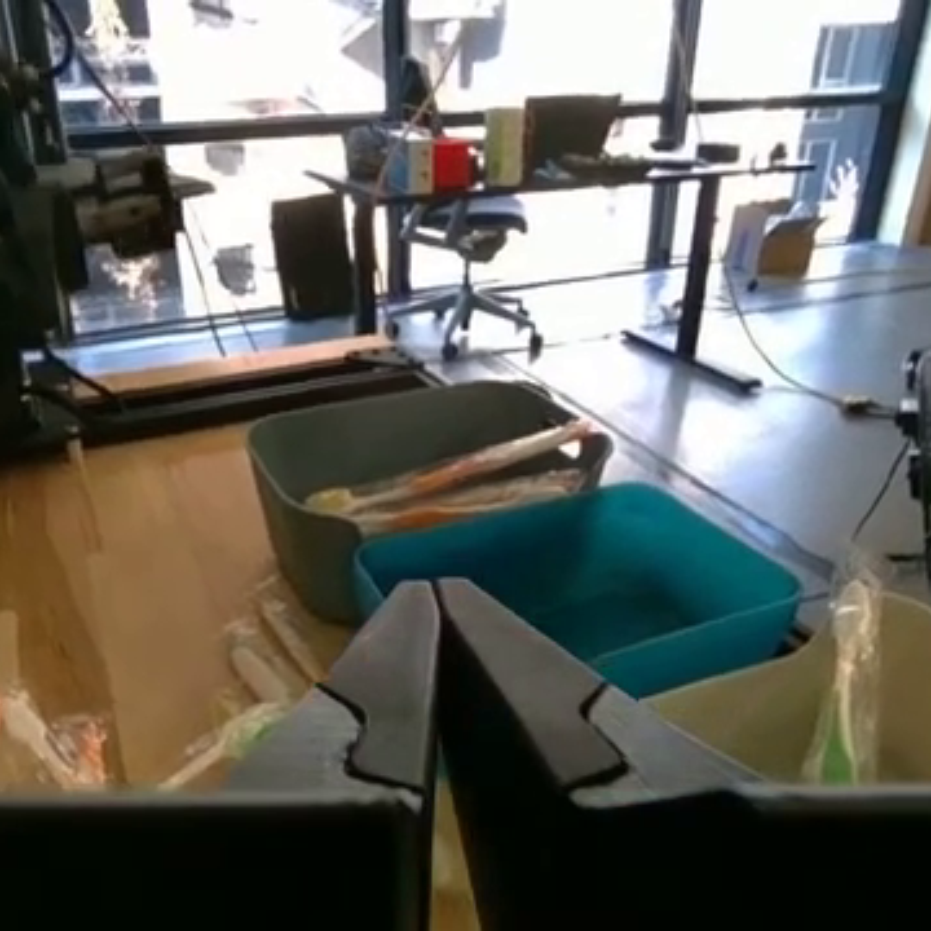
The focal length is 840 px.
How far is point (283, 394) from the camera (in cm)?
75.1
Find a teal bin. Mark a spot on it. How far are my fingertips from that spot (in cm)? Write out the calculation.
Where the fingertips would meet: pixel (448, 608), depth: about 10.9 cm
Teal bin: pixel (616, 570), depth: about 48.2 cm
Forward = object depth - fingertip depth = 48.2 - 10.9 = 37.3 cm
Right of the fingertips: about 13.3 cm
Down from the fingertips: about 4.2 cm
Straight-line distance = sqrt(forward^2 + right^2 + down^2) = sqrt(37.3^2 + 13.3^2 + 4.2^2) = 39.8 cm
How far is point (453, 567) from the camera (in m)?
0.447
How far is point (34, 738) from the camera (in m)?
0.342
